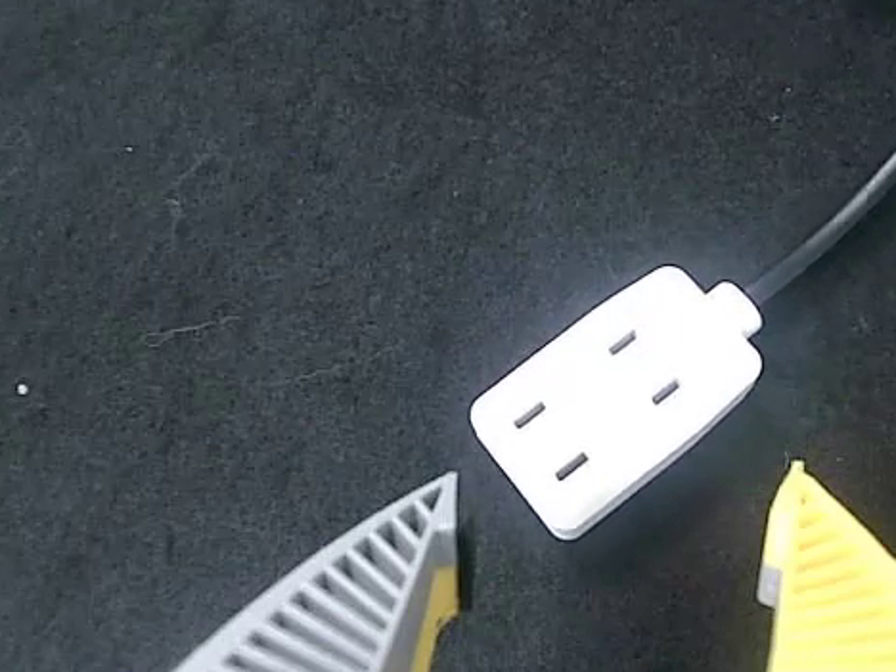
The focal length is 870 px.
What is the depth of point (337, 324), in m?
0.184
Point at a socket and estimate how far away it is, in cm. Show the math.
Pixel: (617, 399)
Edges: (512, 480), (747, 296)
Size in pixels = sqrt((747 - 512)^2 + (480 - 296)^2) = 298 px
Real size ≈ 5.5 cm
Depth = focal length * real size / size in pixels = 870 * 5.5 / 298 = 16.1 cm
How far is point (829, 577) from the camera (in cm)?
11.5
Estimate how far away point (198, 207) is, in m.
0.194
